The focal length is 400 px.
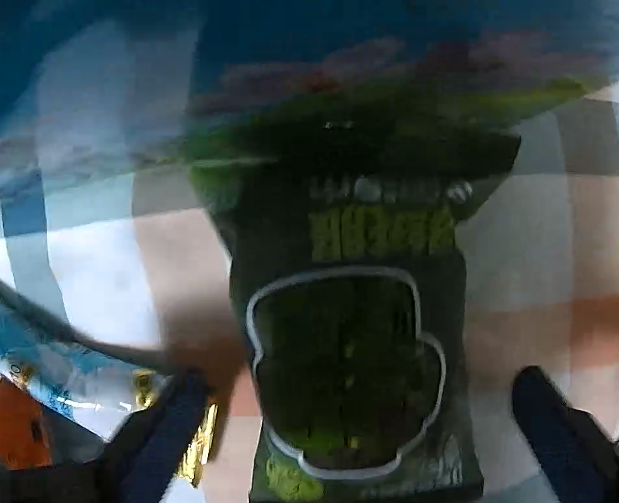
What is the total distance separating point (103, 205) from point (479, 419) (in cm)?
13.7

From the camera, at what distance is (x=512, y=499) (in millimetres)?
113

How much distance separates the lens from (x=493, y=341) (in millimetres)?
109

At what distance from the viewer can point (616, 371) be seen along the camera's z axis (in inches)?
4.23

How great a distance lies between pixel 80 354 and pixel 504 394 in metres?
0.143

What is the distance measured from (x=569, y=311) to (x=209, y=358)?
0.376 feet

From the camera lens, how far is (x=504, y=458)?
0.112 metres

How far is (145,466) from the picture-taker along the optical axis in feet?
0.244

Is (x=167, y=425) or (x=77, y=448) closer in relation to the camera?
(x=167, y=425)

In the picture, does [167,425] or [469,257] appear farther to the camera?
[469,257]

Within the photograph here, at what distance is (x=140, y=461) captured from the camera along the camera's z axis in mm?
73

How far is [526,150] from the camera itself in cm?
10.4

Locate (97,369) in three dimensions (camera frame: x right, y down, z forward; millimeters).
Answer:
(-73, 39, 118)

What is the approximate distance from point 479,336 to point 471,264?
0.022 m

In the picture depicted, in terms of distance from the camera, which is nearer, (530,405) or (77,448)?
(530,405)

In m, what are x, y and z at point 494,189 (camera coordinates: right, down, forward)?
(0.053, -0.018, 0.105)

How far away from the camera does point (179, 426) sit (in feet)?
0.305
